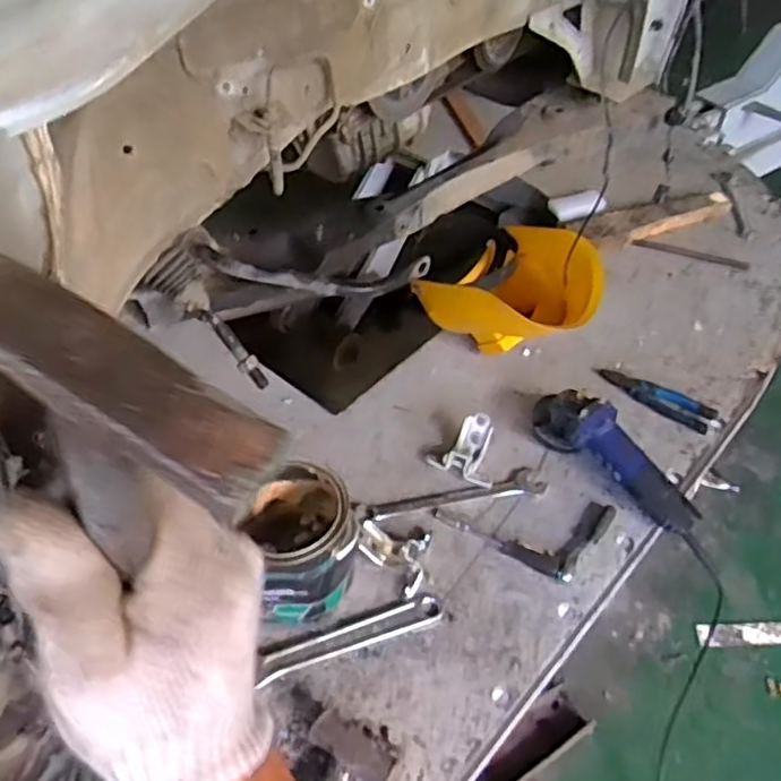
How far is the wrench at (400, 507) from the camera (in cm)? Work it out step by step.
Opposite edges: (364, 511), (542, 480)
True size parallel to the image plane ~ 27.2 cm
Apparent size = sqrt((542 - 364)**2 + (511 - 480)**2) = 181 px
Focal length ~ 730 px
Distance from the camera = focal length * true size / apparent size = 730 * 27.2 / 181 = 109.7 cm
